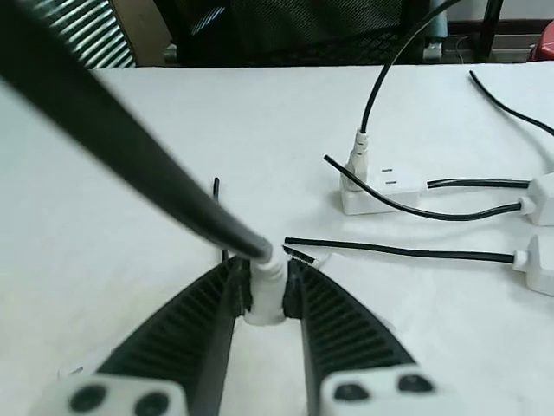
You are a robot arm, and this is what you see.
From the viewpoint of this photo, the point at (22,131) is 38.9 centimetres away.
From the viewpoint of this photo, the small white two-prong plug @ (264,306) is 12.6 centimetres away.
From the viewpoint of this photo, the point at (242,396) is 19.4 centimetres away.
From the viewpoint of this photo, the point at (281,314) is 13.0 centimetres away.
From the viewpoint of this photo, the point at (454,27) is 195.5 centimetres away.
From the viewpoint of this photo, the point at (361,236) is 25.8 centimetres away.
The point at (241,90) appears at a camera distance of 40.7 centimetres.
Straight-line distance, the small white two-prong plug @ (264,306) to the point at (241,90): 32.3 centimetres.
